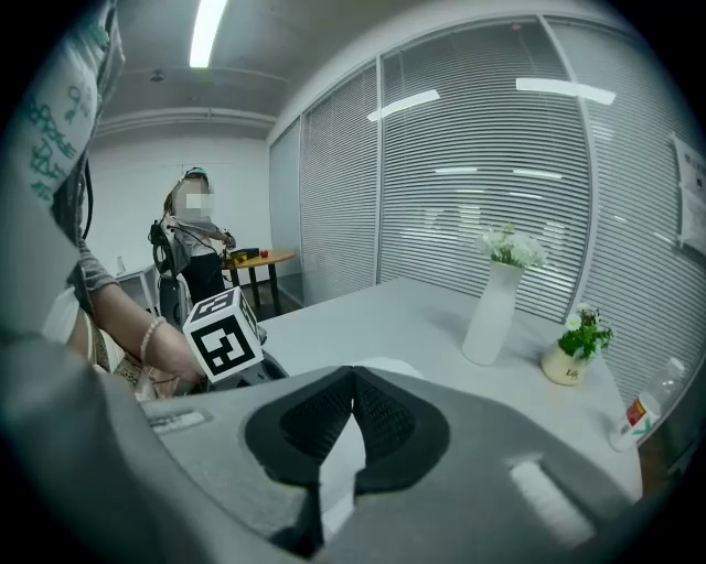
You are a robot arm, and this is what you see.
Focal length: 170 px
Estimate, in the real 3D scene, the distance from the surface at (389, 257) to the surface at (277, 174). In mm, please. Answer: ~2197 millimeters
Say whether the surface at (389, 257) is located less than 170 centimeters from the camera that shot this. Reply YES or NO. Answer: YES
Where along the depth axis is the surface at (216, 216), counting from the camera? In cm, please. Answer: ~200.7 centimeters
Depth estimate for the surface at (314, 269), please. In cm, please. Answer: ~178.0 centimeters
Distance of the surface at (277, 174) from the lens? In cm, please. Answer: ~205.9 centimeters
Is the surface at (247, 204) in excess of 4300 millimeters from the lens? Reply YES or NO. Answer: NO
